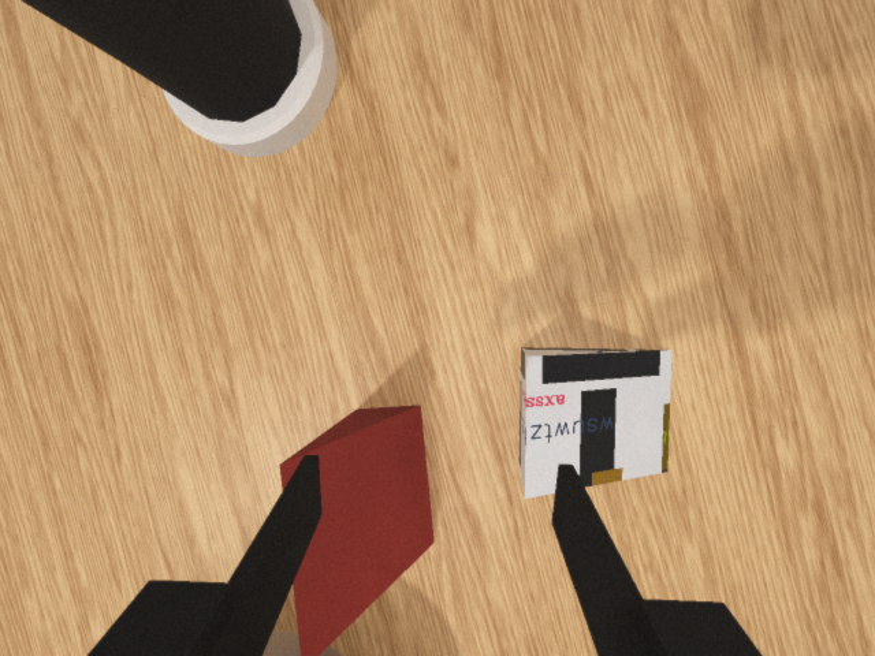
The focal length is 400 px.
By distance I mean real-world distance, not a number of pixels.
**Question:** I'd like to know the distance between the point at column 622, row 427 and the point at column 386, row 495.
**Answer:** 113 mm.

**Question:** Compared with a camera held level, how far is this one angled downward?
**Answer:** 81°.

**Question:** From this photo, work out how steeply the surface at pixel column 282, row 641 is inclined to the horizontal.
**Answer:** 70°.

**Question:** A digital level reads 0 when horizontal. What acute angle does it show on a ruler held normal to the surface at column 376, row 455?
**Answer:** 24°.

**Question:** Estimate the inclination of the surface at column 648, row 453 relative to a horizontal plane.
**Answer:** 29°.

